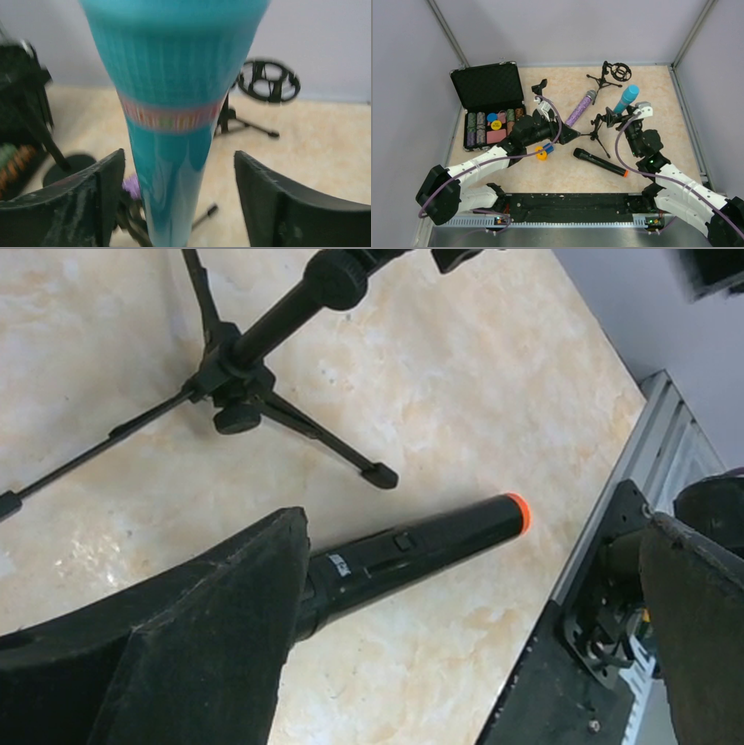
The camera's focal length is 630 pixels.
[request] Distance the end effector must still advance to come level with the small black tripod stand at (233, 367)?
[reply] 5.4 inches more.
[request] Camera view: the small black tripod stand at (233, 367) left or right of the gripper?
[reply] Pretty sure it's left.
